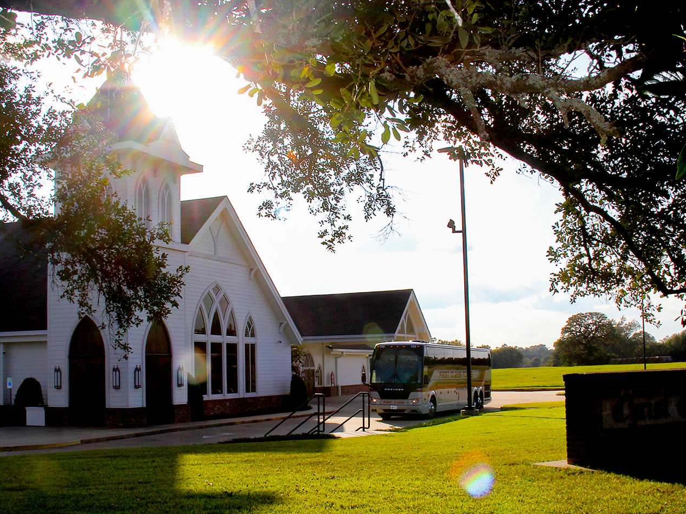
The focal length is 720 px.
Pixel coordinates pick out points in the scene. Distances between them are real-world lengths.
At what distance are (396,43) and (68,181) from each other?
322 inches

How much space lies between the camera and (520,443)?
47.4 feet

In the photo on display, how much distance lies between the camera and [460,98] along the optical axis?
917cm

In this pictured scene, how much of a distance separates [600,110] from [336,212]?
4.25m

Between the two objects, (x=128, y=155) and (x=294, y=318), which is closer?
(x=128, y=155)

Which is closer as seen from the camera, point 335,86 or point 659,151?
point 335,86

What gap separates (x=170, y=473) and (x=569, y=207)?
7.40 metres

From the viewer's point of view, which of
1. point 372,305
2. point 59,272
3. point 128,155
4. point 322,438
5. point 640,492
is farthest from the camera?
point 372,305

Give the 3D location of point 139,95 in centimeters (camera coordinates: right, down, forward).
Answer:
(-677, -539, 2378)

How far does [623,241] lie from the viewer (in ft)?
36.7

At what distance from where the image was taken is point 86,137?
43.9ft

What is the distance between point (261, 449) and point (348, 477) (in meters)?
5.17

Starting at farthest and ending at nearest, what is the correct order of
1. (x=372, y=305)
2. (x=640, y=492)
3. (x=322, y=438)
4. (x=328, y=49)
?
(x=372, y=305) > (x=322, y=438) > (x=640, y=492) > (x=328, y=49)

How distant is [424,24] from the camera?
7647mm

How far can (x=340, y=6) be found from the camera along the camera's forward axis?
25.9 ft

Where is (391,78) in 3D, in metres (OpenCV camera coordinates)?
(0.43, -1.62, 6.57)

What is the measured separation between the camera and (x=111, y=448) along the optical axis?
16.0 meters

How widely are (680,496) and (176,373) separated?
61.0 feet

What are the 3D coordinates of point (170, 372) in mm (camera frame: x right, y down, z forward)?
(-5817, 3911, 24016)

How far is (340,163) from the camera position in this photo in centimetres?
1153

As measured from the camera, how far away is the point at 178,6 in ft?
26.1

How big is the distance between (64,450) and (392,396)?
16371 mm
